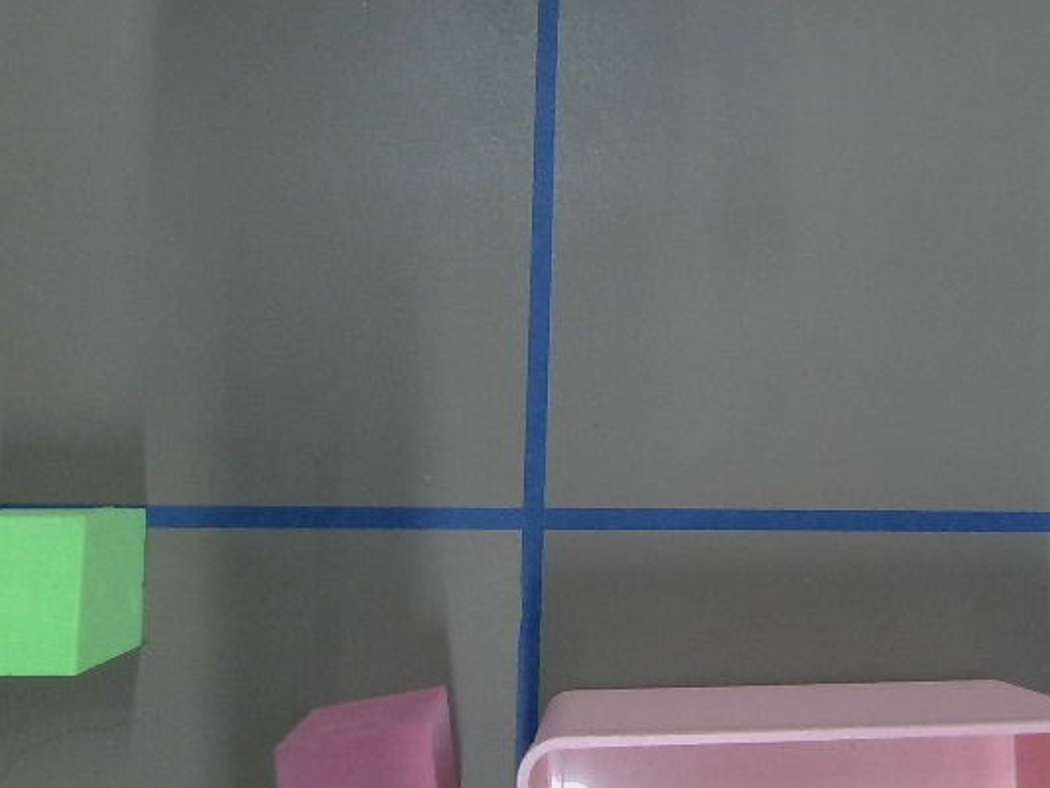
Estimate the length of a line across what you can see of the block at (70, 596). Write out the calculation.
True size: about 6.3 cm
Edges: (70, 509), (70, 674)
Size in pixels = 674 - 509 = 165 px
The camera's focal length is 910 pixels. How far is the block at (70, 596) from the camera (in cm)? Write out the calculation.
Distance = focal length * true size / size in pixels = 910 * 6.3 / 165 = 34.7 cm
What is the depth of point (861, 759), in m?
0.427
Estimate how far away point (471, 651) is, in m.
0.418
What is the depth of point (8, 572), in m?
0.349
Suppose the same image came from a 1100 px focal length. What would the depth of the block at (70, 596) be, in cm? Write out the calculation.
Distance = focal length * true size / size in pixels = 1100 * 6.3 / 165 = 42.0 cm
